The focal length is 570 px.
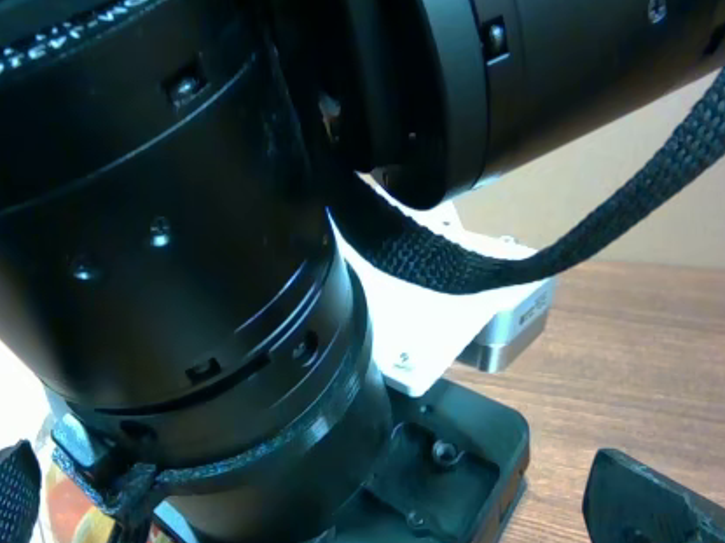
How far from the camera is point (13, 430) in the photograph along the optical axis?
36.2 cm

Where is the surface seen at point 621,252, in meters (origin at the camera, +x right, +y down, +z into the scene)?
(0.265, -0.020, 0.610)

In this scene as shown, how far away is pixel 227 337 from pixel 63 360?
21 mm

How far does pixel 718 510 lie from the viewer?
0.07 meters

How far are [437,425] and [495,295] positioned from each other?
4.3 centimetres

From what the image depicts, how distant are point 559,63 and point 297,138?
3.5 cm

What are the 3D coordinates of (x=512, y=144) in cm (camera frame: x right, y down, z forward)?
(1.9, -1.7, 7.6)

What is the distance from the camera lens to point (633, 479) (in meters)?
0.09

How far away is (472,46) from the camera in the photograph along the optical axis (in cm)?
6.5

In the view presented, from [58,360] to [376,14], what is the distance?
0.190ft

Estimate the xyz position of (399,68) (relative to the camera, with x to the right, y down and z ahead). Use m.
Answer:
(0.004, -0.025, 0.070)

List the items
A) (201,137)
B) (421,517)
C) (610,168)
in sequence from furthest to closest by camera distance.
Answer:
(610,168), (421,517), (201,137)

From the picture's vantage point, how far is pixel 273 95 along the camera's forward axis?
0.231ft

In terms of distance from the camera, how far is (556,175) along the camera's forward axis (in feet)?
1.92

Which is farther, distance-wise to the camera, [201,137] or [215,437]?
[215,437]

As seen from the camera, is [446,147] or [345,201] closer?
[446,147]

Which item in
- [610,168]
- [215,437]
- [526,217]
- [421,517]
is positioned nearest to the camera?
[215,437]

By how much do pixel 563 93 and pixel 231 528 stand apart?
9.2 cm

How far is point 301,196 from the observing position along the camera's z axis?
80 mm

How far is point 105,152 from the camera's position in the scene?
0.05 metres

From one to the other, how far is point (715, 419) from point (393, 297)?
13.41 inches

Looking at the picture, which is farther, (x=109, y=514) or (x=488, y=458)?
(x=488, y=458)

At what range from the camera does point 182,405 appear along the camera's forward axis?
7.8 centimetres
